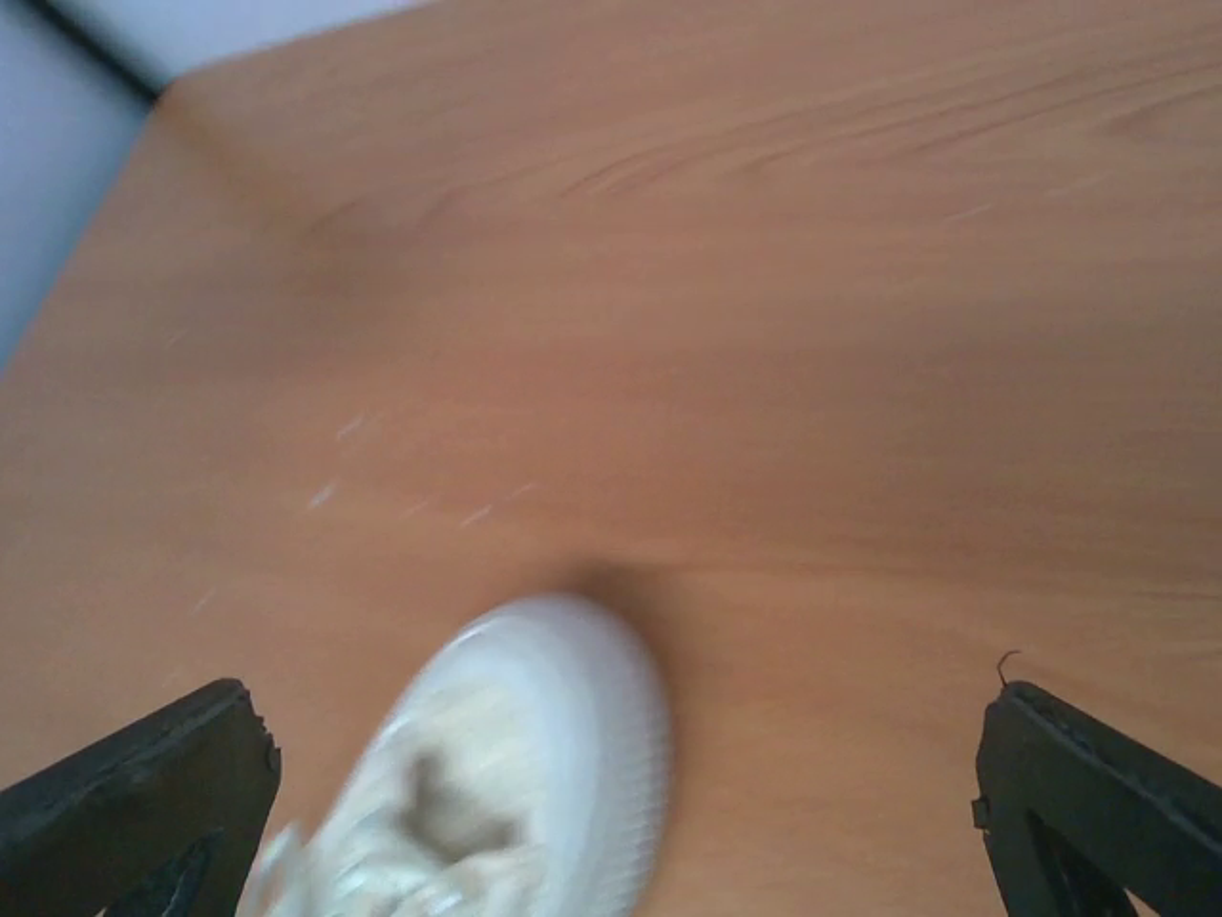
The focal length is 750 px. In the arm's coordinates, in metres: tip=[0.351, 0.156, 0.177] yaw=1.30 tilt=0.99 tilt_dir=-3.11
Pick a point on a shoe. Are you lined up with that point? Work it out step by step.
Shoe: pixel (506, 791)
Where the gripper would land if lowered straight down: (839, 794)
Gap right in the image: about -0.092 m
Gap up in the image: about -0.002 m
Image right, in the arm's axes = (cos(yaw), sin(yaw)) = (cos(1.30), sin(1.30)) = (0.267, 0.964)
Image up, in the arm's axes = (-sin(yaw), cos(yaw)) = (-0.964, 0.267)
Move = gap right * image right + gap up * image up = -0.092 * (0.267, 0.964) + (-0.002) * (-0.964, 0.267) = (-0.023, -0.089) m
New position = tip + move = (0.351, 0.156) + (-0.023, -0.089) = (0.328, 0.067) m
Length of the move = sqrt((-0.023)^2 + (-0.089)^2) = 0.092 m
Lined up (within 0.02 m)? 0.092 >= 0.02, so no
